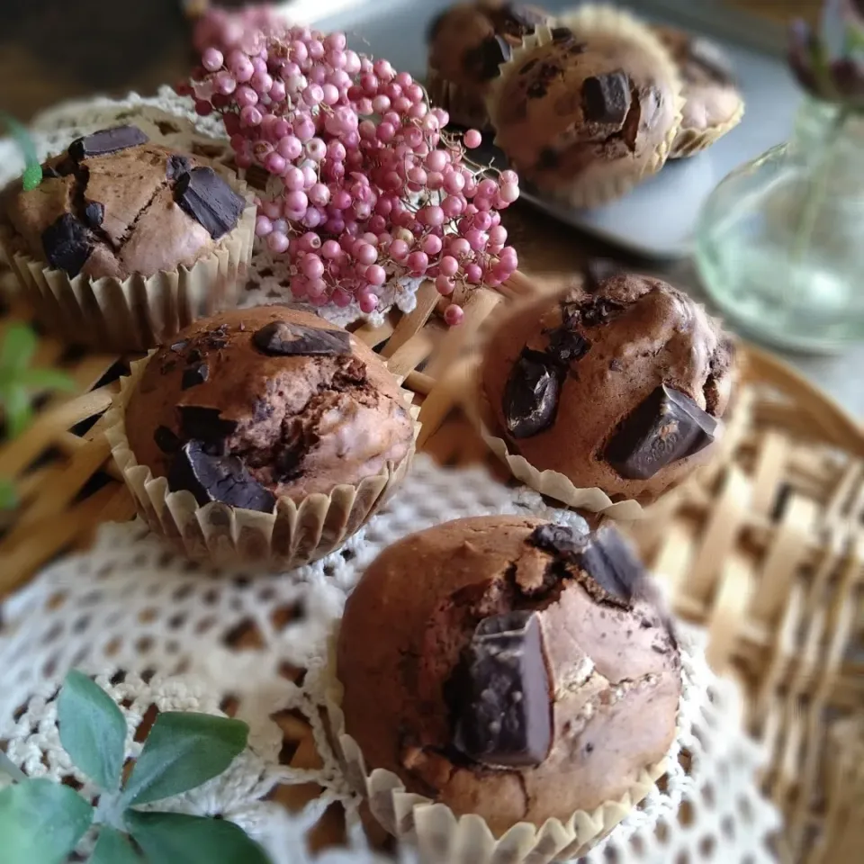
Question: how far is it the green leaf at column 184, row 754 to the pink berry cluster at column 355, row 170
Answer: 14.4 centimeters

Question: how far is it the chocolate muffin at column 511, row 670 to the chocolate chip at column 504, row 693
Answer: 0.5 centimeters

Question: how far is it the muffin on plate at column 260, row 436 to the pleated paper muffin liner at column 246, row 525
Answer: 2.0 centimeters

